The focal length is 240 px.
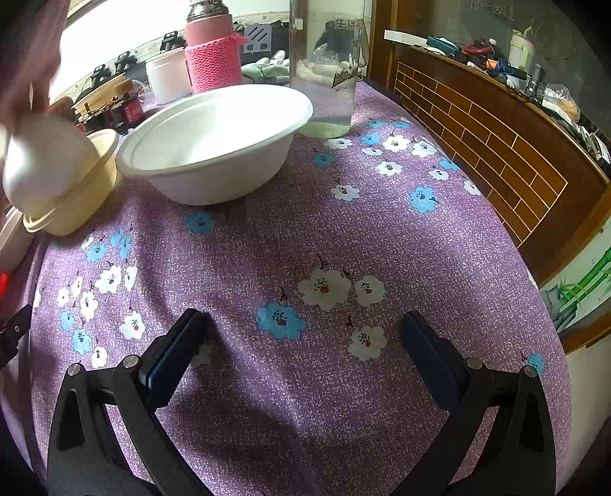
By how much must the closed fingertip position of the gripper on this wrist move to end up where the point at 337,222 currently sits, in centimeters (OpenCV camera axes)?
(2.1, -5.3, 1.6)

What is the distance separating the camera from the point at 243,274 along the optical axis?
124 mm

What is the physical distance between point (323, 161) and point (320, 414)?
0.574 feet

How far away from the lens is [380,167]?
0.571 feet

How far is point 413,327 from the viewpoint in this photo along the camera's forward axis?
3.60 inches

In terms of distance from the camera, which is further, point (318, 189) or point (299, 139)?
point (299, 139)

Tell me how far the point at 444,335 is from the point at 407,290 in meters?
0.03

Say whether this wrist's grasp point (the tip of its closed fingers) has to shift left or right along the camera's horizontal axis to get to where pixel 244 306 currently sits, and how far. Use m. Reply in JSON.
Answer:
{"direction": "left", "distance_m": 0.030}

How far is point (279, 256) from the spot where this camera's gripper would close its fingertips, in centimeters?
3.5

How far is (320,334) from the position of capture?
10.5 centimetres

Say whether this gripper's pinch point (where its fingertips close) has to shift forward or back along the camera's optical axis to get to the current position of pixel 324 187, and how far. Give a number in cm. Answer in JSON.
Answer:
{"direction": "forward", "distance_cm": 3.5}

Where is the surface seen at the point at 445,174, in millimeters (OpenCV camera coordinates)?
(115, -60, 156)

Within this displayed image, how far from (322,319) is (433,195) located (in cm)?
11.9

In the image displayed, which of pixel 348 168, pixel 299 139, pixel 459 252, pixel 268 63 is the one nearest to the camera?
pixel 459 252

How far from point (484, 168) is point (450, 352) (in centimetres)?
72.7

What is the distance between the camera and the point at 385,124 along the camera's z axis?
8.06 inches

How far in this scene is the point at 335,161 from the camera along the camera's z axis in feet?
0.60

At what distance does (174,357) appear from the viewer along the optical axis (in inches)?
2.99

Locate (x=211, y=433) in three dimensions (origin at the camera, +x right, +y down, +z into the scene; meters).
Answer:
(-0.040, 0.081, 0.075)

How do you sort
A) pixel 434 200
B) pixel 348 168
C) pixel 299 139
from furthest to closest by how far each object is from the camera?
1. pixel 299 139
2. pixel 348 168
3. pixel 434 200

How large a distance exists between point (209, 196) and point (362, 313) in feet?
0.36

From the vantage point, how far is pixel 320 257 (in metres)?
0.13

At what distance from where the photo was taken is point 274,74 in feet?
0.99

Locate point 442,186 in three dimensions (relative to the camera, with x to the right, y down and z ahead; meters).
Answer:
(0.105, -0.048, 0.151)

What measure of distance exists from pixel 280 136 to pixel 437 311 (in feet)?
0.40

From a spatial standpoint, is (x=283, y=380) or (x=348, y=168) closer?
(x=283, y=380)

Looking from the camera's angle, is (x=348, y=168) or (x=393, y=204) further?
(x=348, y=168)
